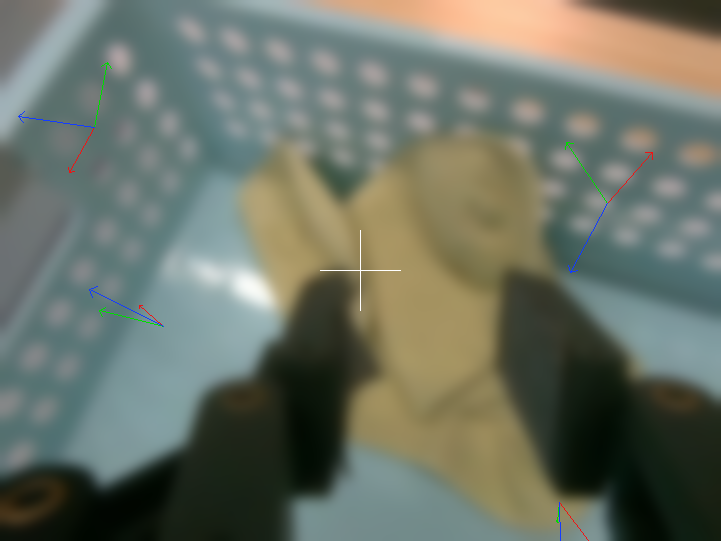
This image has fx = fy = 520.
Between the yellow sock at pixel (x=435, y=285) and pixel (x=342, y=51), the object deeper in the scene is the yellow sock at pixel (x=435, y=285).
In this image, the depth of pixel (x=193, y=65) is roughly 0.18 metres.
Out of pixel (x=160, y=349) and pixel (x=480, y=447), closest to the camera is pixel (x=480, y=447).
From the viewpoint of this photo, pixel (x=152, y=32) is 0.16 metres away.
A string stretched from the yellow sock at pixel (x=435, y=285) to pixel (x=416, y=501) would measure 0.07 metres.
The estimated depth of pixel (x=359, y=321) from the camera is 0.18 metres.
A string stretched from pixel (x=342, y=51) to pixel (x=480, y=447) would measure 0.13 metres.
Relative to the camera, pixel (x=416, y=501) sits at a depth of 0.17 metres.
